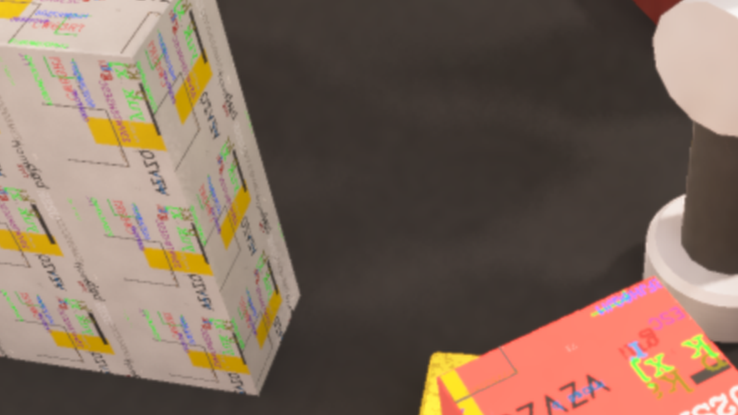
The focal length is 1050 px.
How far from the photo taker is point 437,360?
1.567 ft

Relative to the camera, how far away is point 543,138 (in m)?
0.62

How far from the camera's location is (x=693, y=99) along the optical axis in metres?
0.42

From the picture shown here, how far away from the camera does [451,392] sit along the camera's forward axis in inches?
10.40

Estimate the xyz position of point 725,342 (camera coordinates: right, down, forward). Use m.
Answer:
(0.172, 0.065, 0.493)

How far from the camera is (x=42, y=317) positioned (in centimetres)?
51.5

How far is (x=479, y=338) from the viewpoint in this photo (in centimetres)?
52.1

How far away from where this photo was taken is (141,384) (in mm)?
531

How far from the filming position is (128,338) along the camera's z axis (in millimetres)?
509

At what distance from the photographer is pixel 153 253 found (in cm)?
45.3
